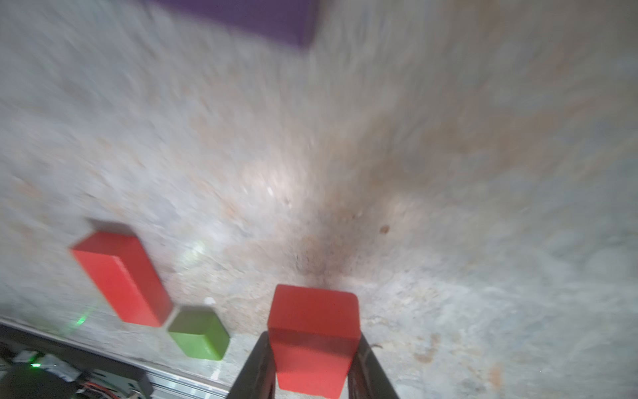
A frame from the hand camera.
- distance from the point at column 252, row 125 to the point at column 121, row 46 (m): 0.050
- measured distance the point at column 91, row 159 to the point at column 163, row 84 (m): 0.056
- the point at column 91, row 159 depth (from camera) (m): 0.102
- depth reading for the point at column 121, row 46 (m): 0.077
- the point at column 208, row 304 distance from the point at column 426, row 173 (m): 0.150
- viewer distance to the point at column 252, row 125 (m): 0.084
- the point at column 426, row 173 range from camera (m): 0.082
